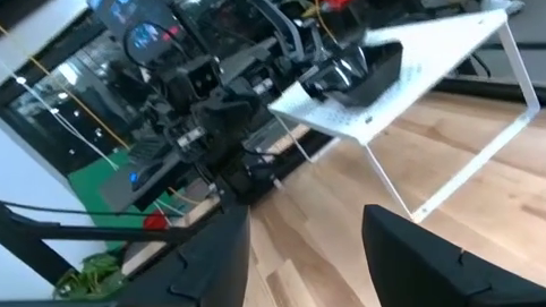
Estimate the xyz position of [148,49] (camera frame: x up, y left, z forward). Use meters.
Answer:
(0.355, 0.422, 1.254)

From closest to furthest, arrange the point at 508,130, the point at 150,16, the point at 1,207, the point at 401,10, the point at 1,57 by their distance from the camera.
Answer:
1. the point at 508,130
2. the point at 1,207
3. the point at 150,16
4. the point at 401,10
5. the point at 1,57

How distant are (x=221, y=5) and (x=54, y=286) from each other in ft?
10.866

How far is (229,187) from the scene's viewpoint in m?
0.755

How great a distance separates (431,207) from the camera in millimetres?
427

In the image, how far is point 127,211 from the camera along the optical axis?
1094 mm

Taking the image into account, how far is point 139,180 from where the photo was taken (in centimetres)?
112.4

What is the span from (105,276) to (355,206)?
1.462ft

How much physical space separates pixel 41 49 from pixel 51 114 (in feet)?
1.921

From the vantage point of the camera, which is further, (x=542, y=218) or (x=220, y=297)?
(x=542, y=218)

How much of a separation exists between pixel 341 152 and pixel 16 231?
1.898 feet

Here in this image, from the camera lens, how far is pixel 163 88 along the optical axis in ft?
1.851

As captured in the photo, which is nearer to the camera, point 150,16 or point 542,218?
point 542,218

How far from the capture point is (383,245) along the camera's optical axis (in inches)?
3.50

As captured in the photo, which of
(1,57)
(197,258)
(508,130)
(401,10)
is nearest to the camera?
(197,258)

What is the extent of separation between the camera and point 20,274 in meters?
2.715

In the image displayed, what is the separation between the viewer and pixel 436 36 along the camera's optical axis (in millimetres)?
449

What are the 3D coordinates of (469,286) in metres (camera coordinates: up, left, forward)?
(-0.022, -0.032, 0.060)

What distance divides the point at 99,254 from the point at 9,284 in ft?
9.002

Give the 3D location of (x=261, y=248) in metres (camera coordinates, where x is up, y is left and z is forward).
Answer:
(-0.151, 0.018, 0.582)

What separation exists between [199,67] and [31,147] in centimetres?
355.8

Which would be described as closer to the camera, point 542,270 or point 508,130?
point 542,270

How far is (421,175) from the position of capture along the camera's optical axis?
483 millimetres
